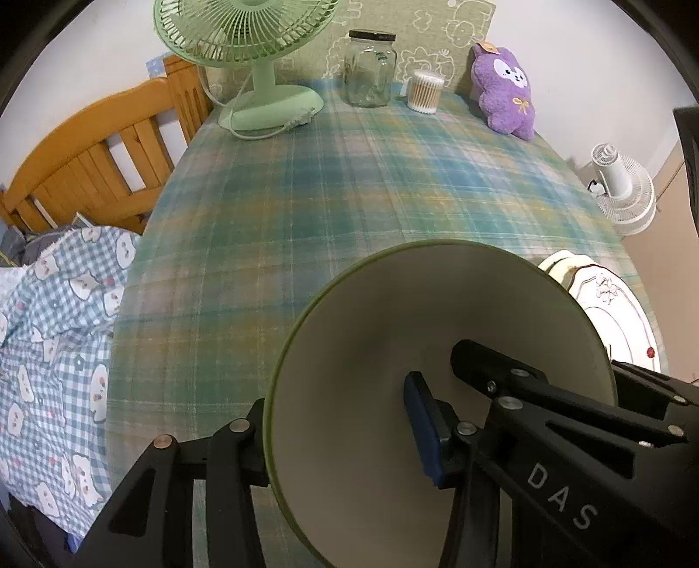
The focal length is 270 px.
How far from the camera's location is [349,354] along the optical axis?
0.342ft

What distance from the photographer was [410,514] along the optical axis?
0.09 m

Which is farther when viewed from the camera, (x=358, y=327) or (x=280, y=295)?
(x=280, y=295)

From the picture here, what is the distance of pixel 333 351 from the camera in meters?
0.10

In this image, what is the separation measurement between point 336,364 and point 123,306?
0.705 feet

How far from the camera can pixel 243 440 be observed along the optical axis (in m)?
0.07

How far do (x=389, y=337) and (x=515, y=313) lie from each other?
0.06 meters

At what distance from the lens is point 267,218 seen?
0.743 feet

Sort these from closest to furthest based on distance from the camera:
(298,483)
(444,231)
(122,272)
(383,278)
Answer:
(298,483) → (383,278) → (444,231) → (122,272)

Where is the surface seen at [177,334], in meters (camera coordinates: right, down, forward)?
(-0.133, 0.022, 0.173)

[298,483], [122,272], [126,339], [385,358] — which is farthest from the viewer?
[122,272]

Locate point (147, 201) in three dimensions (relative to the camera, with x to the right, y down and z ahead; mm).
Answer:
(-553, -280, 528)

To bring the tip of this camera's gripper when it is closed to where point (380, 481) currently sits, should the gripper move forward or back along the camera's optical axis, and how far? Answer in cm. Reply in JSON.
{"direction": "back", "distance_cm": 3.0}

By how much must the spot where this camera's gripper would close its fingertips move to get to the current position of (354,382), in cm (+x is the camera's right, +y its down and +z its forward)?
(0.1, -0.2, -2.1)

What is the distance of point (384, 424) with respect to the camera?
116mm

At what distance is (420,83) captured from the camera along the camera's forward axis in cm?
32.0

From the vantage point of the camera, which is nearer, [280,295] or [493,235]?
[280,295]

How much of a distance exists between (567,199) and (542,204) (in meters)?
0.09

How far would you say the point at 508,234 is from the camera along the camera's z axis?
243 mm

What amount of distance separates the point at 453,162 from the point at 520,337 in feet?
0.92

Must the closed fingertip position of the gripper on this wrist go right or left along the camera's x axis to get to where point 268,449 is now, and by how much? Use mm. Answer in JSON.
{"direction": "left", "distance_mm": 23}

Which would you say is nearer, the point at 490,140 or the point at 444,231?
the point at 444,231

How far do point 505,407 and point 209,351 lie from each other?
180mm

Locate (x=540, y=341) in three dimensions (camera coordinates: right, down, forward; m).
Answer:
(0.083, 0.016, 0.097)

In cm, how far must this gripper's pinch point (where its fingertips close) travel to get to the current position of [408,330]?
3.7

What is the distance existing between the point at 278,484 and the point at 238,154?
341 millimetres

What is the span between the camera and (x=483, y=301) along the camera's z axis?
0.11 m
